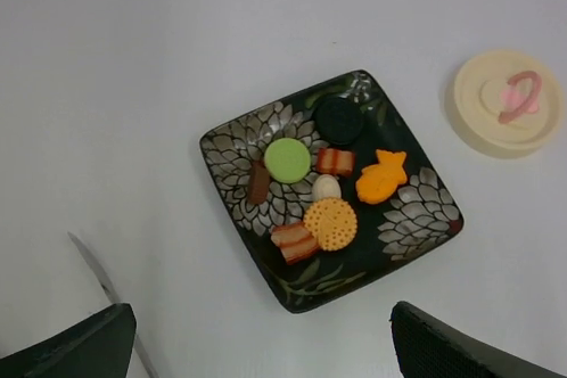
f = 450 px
> Rejecting the object shown lower in the frame, which of the round yellow biscuit near 330,219 or the green round near 287,158 would be chosen?
the green round
> Could the robot's hand less easily wrap fully around the dark plate near 421,216 than around the green round near 287,158?
yes
> If a robot planned a grasp for the round yellow biscuit near 330,219 assuming it was the size of the dark plate near 421,216, would it overestimate or underestimate the object's width?
overestimate
> To centre the dark plate near 421,216 in the frame, would a right or left pan of the camera help?
right
